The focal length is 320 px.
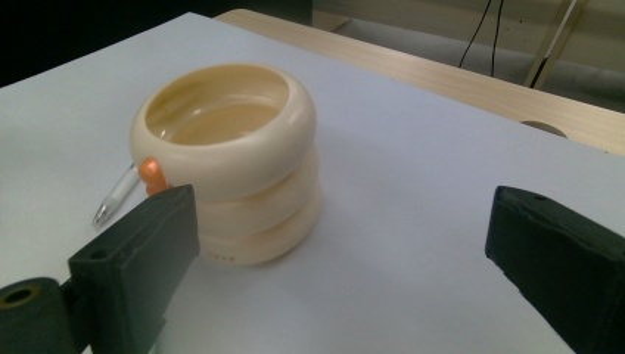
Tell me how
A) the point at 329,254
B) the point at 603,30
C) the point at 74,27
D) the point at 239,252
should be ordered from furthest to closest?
the point at 603,30 → the point at 74,27 → the point at 329,254 → the point at 239,252

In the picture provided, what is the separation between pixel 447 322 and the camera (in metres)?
0.179

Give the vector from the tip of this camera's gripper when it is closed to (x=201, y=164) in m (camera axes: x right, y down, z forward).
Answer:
(-0.059, -0.012, 0.033)

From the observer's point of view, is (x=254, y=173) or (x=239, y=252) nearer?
(x=254, y=173)

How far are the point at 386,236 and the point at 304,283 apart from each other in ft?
0.212

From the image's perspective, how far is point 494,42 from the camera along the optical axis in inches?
47.73

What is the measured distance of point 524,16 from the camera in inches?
44.54

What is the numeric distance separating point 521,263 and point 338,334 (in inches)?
4.88

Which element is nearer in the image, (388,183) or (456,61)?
(388,183)

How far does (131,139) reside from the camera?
0.164 metres

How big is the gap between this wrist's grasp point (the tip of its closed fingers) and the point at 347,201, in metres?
0.132

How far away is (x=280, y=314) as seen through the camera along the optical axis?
18.8 centimetres

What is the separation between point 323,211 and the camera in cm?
23.7

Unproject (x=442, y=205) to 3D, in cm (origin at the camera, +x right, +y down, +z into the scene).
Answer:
(9.5, 2.1, 23.3)

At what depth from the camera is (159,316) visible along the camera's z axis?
0.070 metres

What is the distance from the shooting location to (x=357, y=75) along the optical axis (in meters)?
0.364

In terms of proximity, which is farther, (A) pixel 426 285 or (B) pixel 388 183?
(B) pixel 388 183

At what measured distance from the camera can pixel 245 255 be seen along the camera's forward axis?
0.193 meters

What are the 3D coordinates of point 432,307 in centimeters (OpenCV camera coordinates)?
(7.0, 7.6, 18.5)

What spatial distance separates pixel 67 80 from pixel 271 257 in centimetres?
39.8

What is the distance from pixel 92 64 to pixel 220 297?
0.411 m

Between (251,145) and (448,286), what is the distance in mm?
144

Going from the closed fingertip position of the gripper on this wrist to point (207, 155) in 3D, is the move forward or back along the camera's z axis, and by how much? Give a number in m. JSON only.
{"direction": "forward", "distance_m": 0.033}

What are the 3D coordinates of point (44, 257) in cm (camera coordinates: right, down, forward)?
(-19.2, 5.8, 22.8)

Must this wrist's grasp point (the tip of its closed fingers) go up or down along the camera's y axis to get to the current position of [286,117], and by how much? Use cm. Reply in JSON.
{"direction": "up", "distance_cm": 3.6}

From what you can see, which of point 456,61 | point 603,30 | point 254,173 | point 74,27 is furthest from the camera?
point 456,61

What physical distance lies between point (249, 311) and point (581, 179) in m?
0.259
